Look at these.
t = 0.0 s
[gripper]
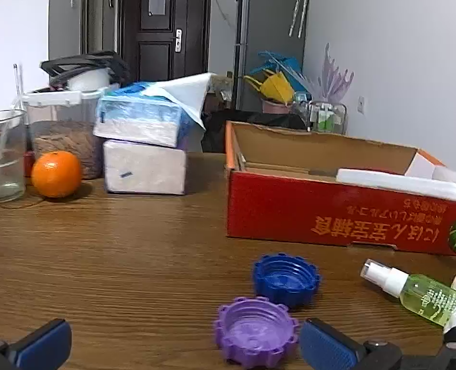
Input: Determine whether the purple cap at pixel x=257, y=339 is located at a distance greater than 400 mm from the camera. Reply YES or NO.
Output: NO
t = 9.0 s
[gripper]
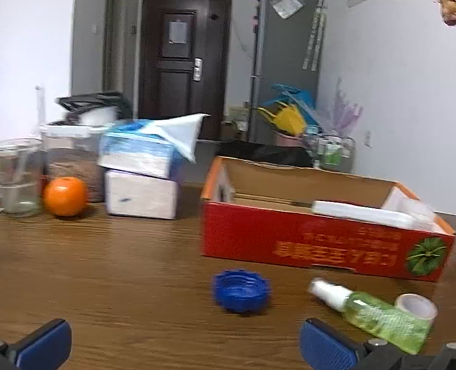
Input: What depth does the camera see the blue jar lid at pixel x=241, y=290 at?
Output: 344 mm
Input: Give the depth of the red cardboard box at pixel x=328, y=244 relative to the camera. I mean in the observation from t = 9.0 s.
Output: 405 mm
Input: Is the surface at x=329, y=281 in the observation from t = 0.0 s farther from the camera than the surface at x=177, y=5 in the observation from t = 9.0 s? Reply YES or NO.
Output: NO
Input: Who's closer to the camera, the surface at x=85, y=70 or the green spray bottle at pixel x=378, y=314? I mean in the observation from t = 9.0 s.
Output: the green spray bottle at pixel x=378, y=314
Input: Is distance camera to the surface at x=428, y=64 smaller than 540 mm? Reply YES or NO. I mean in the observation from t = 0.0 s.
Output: NO
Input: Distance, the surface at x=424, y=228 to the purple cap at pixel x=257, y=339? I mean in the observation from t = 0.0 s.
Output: 245 mm
